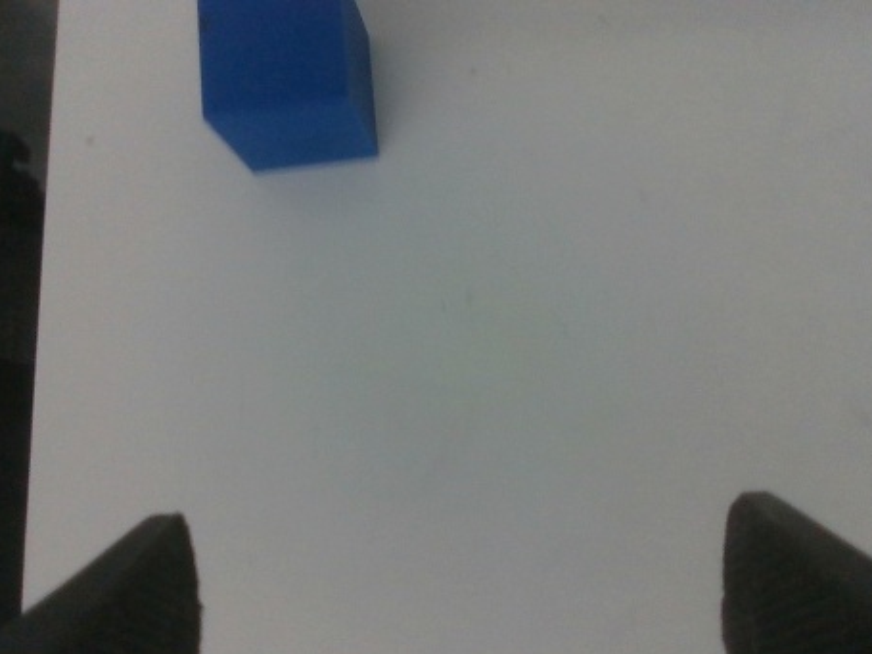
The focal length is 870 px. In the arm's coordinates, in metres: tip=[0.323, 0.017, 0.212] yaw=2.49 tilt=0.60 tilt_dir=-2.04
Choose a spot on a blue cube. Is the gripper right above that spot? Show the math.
Blue cube: pixel (280, 46)
Spot straight below the gripper: (536, 538)
Error right in the picture ≈ -0.073 m
Error up in the picture ≈ 0.167 m
Picture right, in the arm's axes = (cos(yaw), sin(yaw)) = (cos(2.49), sin(2.49)) = (-0.795, 0.606)
Picture up, in the arm's axes = (-sin(yaw), cos(yaw)) = (-0.606, -0.795)
Move = error right × picture right + error up × picture up = -0.073 × (-0.795, 0.606) + 0.167 × (-0.606, -0.795) = (-0.043, -0.177) m
New position = tip + move = (0.323, 0.017) + (-0.043, -0.177) = (0.280, -0.160) m
Length of the move = √((-0.043)² + (-0.177)²) = 0.182 m
Lined up (within 0.02 m)? 0.182 ≥ 0.02, so no
